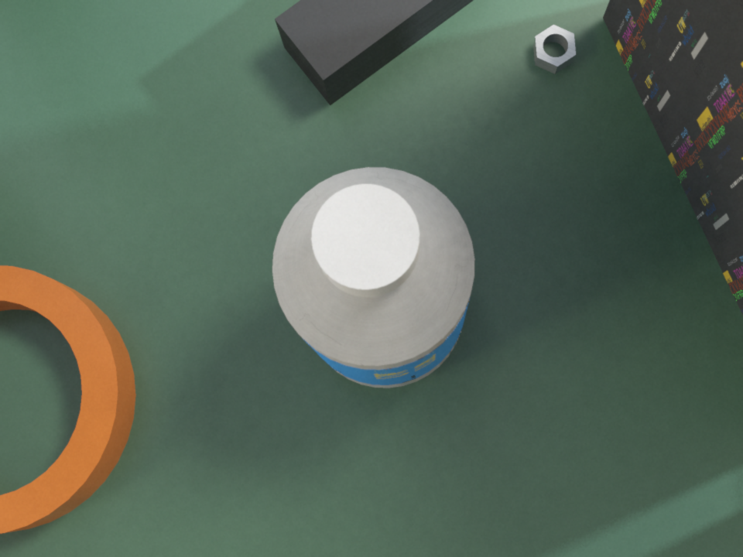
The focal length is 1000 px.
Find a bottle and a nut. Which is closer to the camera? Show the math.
Bottle: pixel (375, 275), depth ≈ 27.6 cm
Nut: pixel (558, 38), depth ≈ 42.0 cm
Depths: 27.6 < 42.0
Closer to the camera: bottle
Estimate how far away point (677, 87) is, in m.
0.374
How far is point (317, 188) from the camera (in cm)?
32.1
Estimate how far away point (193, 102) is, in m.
0.429
